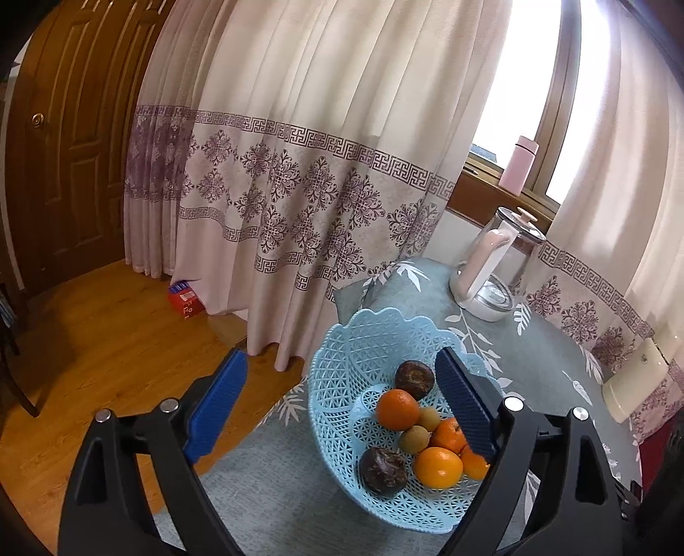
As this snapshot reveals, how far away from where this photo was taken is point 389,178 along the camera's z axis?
598 millimetres

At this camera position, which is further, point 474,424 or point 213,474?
point 213,474

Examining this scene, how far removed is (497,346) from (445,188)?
397mm

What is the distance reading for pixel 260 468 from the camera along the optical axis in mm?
157

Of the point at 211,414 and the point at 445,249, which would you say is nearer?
the point at 211,414

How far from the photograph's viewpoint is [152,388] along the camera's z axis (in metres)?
0.766

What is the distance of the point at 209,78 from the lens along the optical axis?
0.666 metres

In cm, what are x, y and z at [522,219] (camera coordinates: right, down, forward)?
(32.9, -11.0, 38.2)

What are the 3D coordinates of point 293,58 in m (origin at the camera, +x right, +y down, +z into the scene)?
(-0.143, -0.700, 0.605)

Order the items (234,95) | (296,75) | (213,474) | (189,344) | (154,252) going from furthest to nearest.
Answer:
(154,252), (189,344), (234,95), (296,75), (213,474)

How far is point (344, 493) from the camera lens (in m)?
0.151

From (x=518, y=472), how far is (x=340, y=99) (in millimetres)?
729

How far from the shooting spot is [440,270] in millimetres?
532

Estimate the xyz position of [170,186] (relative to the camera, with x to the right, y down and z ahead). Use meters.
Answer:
(-0.783, -0.435, 0.987)

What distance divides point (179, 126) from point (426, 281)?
45.80 inches

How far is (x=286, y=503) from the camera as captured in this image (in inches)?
5.38

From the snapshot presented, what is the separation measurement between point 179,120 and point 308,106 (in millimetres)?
720

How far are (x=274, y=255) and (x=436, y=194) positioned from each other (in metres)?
0.498

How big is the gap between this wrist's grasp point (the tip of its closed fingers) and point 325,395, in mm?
88

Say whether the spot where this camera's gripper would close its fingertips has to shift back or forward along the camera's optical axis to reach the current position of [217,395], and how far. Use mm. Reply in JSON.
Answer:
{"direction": "back", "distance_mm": 50}

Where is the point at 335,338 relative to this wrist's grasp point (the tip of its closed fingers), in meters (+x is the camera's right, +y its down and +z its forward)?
(-0.003, 0.013, 0.085)

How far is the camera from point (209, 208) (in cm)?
96.2

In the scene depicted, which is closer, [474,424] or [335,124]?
[474,424]

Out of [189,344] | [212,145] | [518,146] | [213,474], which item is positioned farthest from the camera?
[189,344]

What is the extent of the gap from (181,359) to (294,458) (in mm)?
994

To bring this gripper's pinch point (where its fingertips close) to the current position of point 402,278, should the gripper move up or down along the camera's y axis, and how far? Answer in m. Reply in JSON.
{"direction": "up", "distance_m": 0.038}

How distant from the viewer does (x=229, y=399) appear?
0.089 meters
